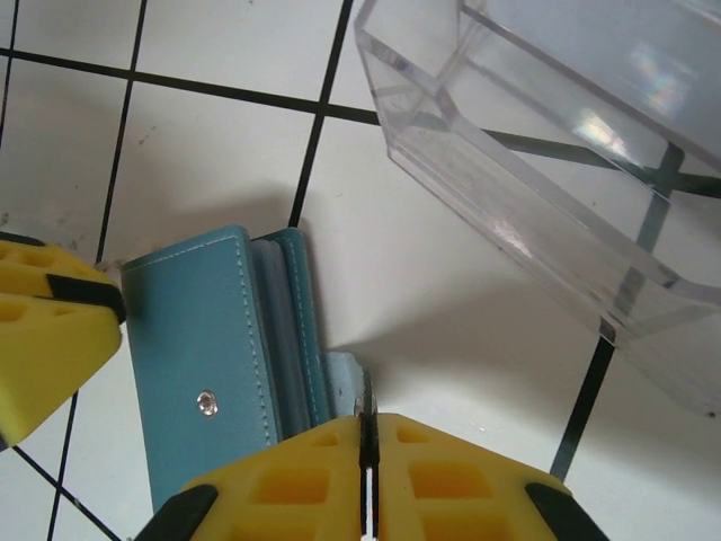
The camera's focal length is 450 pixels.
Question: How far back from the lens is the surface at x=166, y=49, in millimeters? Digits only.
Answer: 177

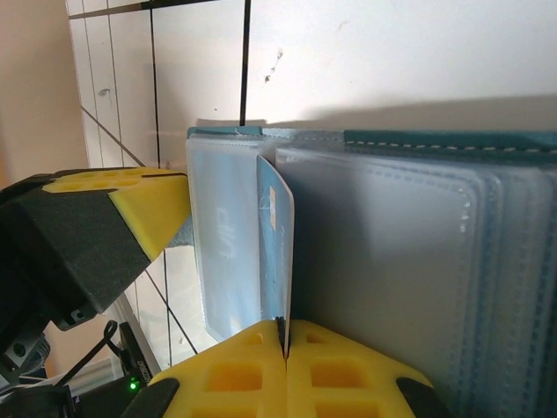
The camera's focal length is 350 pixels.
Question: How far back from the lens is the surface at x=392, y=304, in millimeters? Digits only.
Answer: 70

